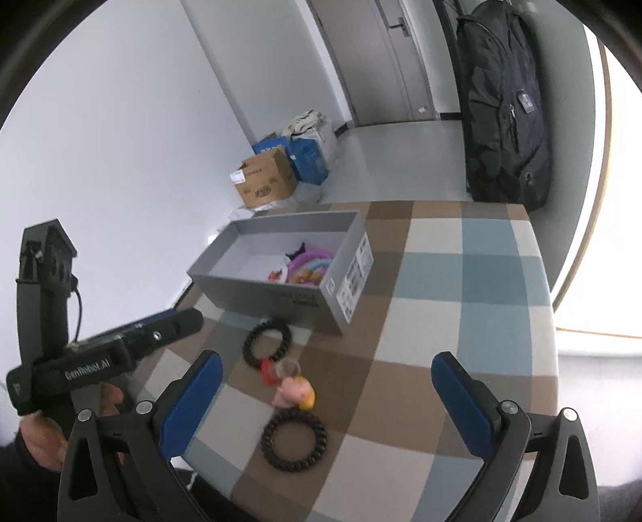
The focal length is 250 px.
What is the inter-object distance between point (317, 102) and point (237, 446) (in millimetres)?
2299

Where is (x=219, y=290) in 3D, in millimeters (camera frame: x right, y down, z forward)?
(-107, 30, 248)

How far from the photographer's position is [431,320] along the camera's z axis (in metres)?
0.185

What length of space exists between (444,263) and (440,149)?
61.54 inches

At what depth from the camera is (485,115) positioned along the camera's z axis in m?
0.296

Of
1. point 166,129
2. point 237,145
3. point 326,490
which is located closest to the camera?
point 326,490

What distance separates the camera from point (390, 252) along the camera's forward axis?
0.863 ft

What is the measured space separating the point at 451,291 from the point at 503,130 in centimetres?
31.5

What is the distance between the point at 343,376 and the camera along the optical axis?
17.8 cm

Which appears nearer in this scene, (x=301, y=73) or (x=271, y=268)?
(x=271, y=268)

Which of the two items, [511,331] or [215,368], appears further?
[511,331]

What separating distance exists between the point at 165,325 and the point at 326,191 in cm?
134.5

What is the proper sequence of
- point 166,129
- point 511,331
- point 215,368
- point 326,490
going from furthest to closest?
point 166,129
point 511,331
point 326,490
point 215,368

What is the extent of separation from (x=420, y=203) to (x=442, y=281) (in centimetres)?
14.1

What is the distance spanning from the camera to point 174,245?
0.992 metres

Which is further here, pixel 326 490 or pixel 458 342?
pixel 458 342

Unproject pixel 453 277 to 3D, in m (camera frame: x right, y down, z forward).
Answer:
(0.122, 0.013, 0.208)

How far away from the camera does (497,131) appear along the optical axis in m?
0.297

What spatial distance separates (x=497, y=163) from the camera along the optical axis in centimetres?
33.7

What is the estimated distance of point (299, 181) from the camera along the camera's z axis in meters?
1.335

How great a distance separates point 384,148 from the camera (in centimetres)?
167.2

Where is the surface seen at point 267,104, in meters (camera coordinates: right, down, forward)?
(-0.358, -1.040, 1.398)

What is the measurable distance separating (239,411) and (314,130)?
1491 mm
